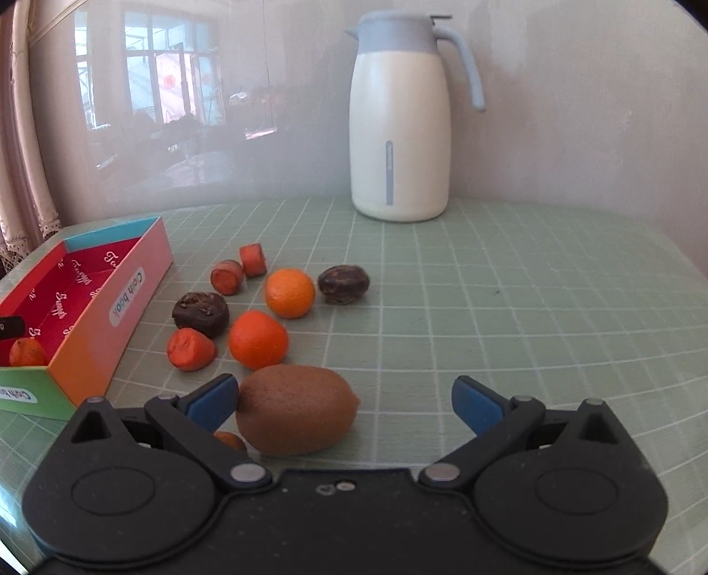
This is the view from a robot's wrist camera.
- estimated depth of the kiwi at (297, 409): 0.142m
- farther from camera (the white jug at (398, 133) vs the box at (128, 297)): The white jug
- distance between the desk at (531, 310) and the box at (128, 297): 0.352m
- the desk at (531, 310) distance to camera: 0.248m
- closer one (pixel (439, 451), pixel (456, 357)): Pixel (439, 451)
- farther of pixel (198, 263) and pixel (193, 424): Pixel (198, 263)
